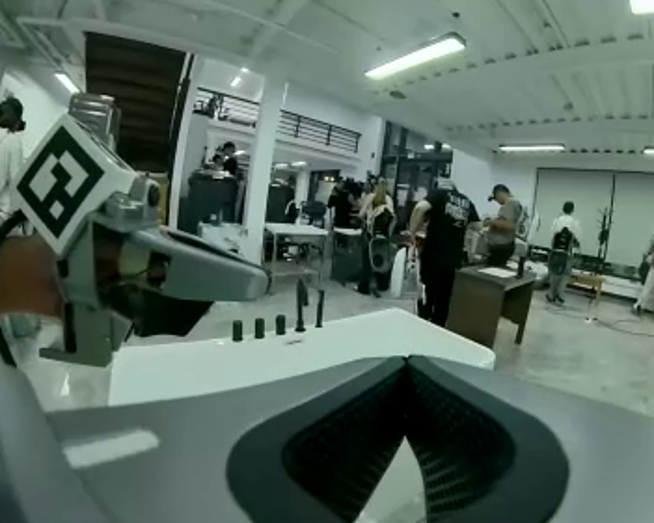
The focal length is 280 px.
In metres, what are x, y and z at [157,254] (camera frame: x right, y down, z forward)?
(-0.126, -0.002, 0.206)

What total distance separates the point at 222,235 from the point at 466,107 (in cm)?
361.9

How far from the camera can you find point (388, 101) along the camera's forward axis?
3.58m

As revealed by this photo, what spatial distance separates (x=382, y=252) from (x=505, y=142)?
278.9 centimetres

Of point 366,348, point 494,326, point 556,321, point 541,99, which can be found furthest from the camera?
point 556,321

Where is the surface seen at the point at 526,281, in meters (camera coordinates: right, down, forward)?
(1.659, 0.230, 1.983)

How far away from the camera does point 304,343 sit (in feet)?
4.23

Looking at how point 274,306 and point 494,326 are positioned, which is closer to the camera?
point 494,326

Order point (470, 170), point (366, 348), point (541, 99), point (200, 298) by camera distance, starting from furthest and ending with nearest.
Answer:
point (470, 170) > point (541, 99) > point (366, 348) > point (200, 298)

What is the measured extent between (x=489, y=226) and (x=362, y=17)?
2.58 m

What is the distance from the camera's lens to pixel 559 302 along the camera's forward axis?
3.44 meters

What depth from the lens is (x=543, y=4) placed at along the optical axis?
1.03m

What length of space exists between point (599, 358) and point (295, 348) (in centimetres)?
273.5

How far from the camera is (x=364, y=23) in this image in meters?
1.96

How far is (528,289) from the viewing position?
2174 millimetres

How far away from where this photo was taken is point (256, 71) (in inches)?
111.90

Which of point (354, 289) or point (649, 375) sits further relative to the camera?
point (354, 289)

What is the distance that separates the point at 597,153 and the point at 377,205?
4020 mm

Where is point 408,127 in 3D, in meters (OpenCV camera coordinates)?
(1.180, -2.054, 3.819)

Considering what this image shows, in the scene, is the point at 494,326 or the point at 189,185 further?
the point at 189,185

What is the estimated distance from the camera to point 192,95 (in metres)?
2.82

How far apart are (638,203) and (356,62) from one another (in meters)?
5.05

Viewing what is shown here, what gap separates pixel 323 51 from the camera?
2612 mm
